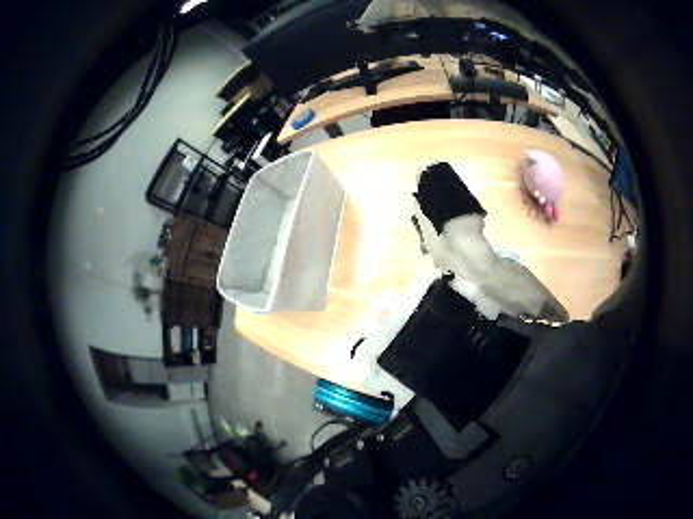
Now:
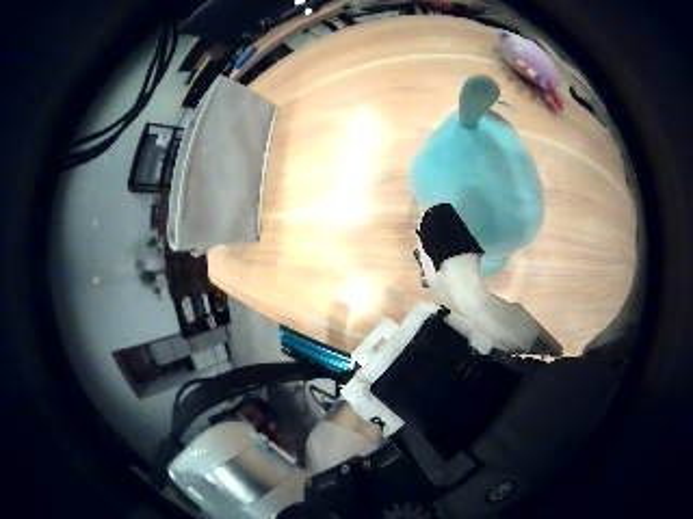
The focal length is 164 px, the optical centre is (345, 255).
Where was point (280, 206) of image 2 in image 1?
[351, 285]
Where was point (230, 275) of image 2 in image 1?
[272, 332]
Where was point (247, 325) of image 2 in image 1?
[235, 370]
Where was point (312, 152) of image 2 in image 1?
[386, 249]
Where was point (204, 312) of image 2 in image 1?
[191, 346]
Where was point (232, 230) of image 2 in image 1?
[309, 300]
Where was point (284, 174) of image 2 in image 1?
[357, 259]
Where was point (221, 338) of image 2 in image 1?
[202, 376]
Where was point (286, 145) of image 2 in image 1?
[359, 235]
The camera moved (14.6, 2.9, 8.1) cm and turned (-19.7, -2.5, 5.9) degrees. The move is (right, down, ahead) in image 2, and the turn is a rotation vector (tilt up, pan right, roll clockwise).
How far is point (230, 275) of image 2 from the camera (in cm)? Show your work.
Same point in image 1: (272, 332)
Lens distortion: too large to triangulate
Depth ≈ 39.7 cm
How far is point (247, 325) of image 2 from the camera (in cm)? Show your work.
Same point in image 1: (235, 370)
Lens distortion: too large to triangulate
Depth ≈ 186.9 cm
